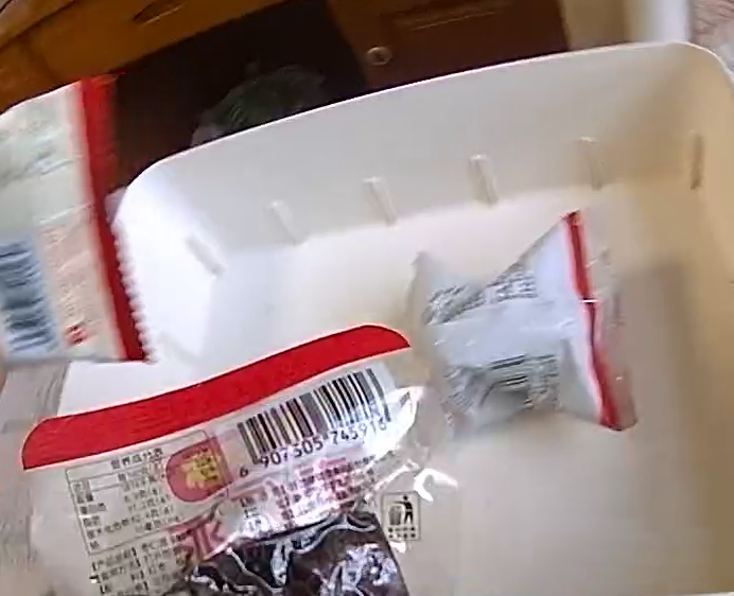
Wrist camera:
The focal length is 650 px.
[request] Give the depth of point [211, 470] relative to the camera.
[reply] 0.115 meters
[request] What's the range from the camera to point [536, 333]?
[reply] 0.238 meters
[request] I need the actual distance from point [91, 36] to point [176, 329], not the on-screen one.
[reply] 0.820 meters
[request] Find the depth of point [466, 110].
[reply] 0.321 meters
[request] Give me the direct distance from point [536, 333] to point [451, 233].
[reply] 0.139 meters
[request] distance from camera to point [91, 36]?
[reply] 0.950 meters
